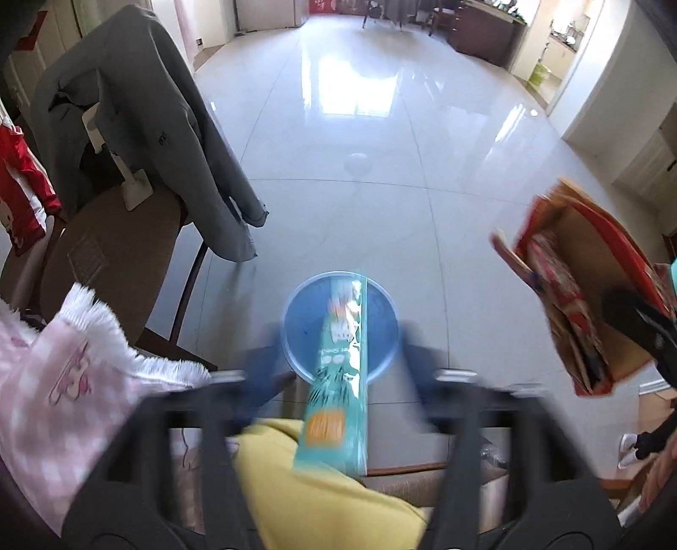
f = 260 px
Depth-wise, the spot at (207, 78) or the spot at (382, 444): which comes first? The spot at (382, 444).
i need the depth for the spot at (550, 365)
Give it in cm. 70.1 cm.
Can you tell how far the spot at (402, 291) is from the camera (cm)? 81.4 cm.
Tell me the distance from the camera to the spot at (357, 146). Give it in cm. 109.6 cm.
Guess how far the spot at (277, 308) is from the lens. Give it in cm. 77.0 cm.
